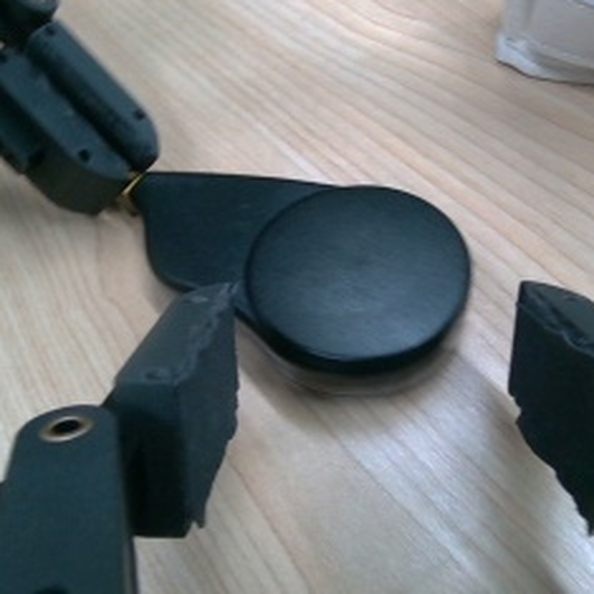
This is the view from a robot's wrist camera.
**Question:** Give me the width of the round black disc, please. In cm, please.
**Answer:** about 4.1 centimeters

